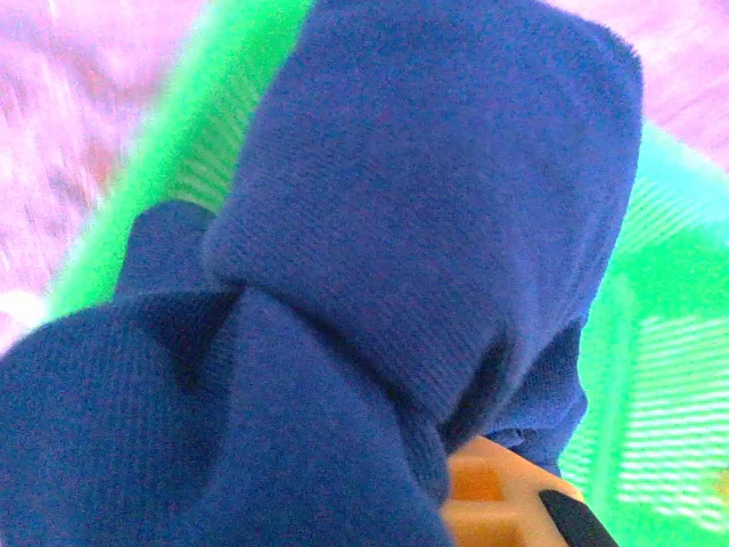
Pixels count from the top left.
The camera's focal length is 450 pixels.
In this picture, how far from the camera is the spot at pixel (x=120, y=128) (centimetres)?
25 centimetres

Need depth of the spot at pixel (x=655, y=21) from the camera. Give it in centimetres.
40 centimetres

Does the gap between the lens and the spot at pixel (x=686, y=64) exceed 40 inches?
Nope

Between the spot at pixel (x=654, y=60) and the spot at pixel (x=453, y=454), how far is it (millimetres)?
458 millimetres

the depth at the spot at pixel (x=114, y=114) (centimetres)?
25 centimetres

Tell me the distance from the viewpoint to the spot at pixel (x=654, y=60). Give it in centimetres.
39 centimetres

